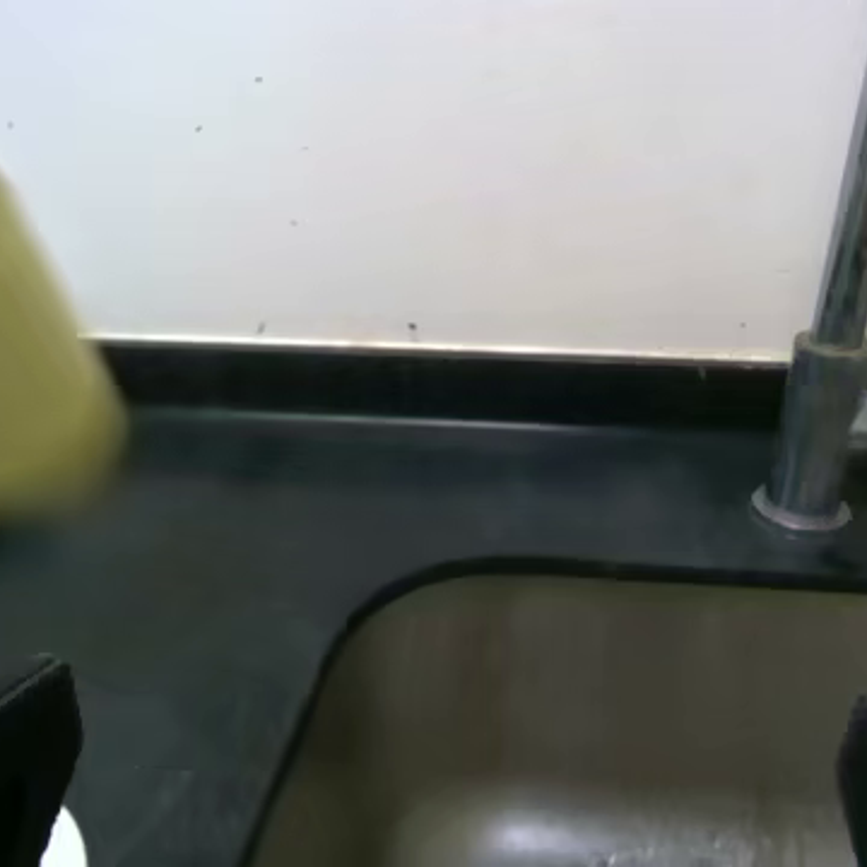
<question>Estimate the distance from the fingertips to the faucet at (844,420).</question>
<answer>33.5 centimeters</answer>
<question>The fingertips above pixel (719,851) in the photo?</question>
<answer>yes</answer>
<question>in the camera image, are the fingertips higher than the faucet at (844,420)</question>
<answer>no</answer>
